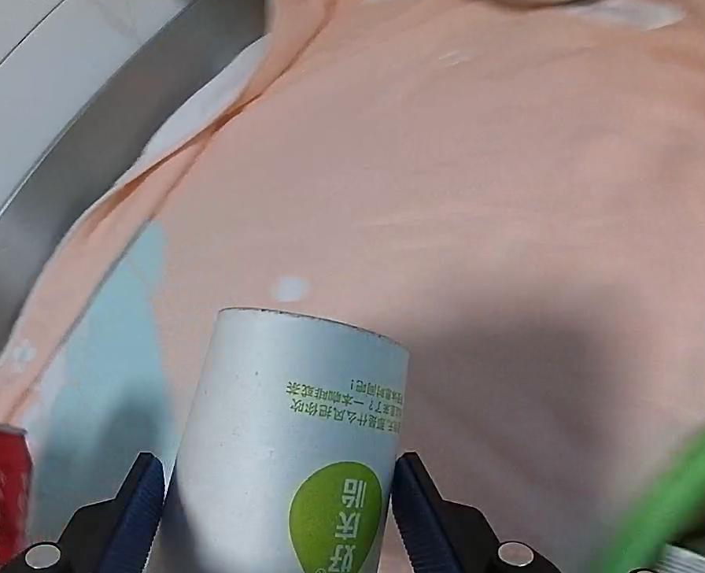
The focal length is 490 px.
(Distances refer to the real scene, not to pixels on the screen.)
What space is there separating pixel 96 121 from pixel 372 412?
18.59 inches

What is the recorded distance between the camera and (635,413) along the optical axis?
6.48 inches

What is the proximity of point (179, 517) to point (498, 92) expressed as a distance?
1.006ft

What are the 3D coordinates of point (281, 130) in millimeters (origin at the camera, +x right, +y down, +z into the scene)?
(-58, -137, 404)

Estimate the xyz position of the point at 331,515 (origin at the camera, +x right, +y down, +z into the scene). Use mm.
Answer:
(-3, 47, 92)

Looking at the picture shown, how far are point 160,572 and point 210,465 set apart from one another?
30mm

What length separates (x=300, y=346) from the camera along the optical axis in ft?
0.338

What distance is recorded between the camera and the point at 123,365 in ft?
1.094

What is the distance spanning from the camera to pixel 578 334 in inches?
7.55

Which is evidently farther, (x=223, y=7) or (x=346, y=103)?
(x=223, y=7)

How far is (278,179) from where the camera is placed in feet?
1.184

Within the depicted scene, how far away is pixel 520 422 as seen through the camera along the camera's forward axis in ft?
0.604

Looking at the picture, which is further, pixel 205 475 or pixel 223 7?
pixel 223 7

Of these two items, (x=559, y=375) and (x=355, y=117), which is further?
(x=355, y=117)

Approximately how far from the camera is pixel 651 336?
0.176 m

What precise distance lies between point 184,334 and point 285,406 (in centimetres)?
24.0

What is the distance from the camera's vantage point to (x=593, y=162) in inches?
9.12

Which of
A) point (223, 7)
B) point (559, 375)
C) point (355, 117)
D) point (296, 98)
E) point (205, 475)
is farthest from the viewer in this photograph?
point (223, 7)

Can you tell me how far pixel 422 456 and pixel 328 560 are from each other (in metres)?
0.113

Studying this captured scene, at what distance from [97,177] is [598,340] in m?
0.478

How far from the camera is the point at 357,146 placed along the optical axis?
336 mm

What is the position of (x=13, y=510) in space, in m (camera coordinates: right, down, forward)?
(-0.140, 0.092, 0.150)

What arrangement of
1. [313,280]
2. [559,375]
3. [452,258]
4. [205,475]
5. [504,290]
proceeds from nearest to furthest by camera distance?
[205,475]
[559,375]
[504,290]
[452,258]
[313,280]
